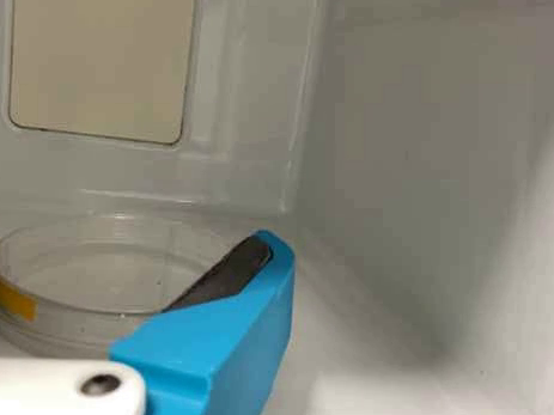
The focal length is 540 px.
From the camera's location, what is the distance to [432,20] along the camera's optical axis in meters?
0.204

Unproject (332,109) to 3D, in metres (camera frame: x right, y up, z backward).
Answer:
(0.029, 0.051, -0.279)

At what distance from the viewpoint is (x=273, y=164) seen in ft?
1.016

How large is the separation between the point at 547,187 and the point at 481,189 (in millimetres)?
26

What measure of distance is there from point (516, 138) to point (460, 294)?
0.054 meters

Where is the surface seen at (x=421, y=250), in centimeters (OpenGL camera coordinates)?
(5.4, -1.6, -20.2)

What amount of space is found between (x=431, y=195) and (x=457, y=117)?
1.16 inches

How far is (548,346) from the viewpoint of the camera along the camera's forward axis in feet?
0.482

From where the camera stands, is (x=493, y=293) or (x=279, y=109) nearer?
(x=493, y=293)

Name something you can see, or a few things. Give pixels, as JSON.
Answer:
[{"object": "clear petri dish", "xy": [113, 290]}]

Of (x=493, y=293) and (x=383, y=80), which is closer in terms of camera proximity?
(x=493, y=293)

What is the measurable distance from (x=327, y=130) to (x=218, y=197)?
74mm

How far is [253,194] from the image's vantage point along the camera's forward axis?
31.3 cm

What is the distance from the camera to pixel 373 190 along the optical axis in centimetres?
23.8

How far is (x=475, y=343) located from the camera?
173 millimetres

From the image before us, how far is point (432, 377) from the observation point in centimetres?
17.3

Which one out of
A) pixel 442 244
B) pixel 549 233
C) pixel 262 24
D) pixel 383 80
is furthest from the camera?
pixel 262 24

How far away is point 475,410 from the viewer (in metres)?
0.159
